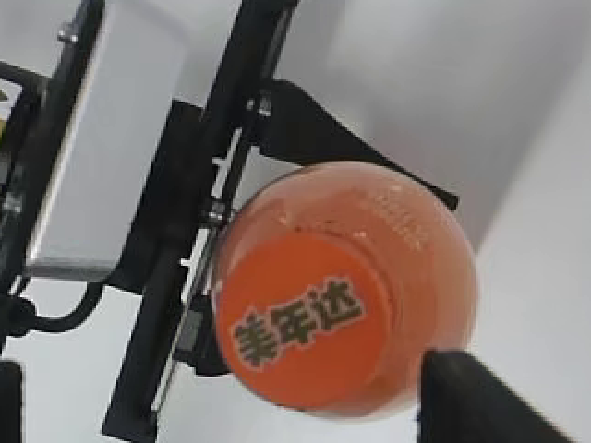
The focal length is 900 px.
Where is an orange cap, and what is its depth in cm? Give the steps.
Location: (303, 307)
Edge pixels: (243, 258), (367, 382)
Apparent size = sqrt((367 - 243)^2 + (382 - 258)^2) = 175 px
Physical size: about 3.0 cm
Distance from the camera = focal length * physical size / apparent size = 900 * 3.0 / 175 = 15.4 cm
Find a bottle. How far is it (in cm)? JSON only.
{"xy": [344, 277], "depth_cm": 15.0}
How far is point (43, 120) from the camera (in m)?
0.238
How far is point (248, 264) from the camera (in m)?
0.156
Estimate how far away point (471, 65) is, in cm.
37.4
